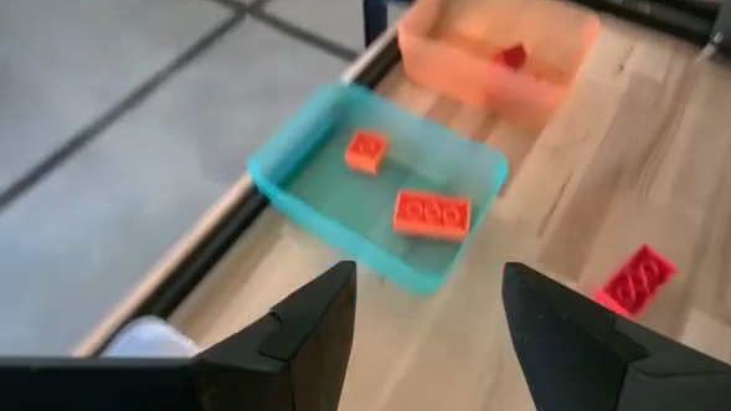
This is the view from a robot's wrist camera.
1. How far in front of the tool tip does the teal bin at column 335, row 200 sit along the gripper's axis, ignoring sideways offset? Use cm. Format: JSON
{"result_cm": 27.0}
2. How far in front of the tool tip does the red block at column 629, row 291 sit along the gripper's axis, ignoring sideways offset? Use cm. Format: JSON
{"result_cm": 18.4}
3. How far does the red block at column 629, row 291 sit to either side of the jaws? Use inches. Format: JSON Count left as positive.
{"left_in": -6.9}
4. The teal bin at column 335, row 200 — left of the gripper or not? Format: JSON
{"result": true}
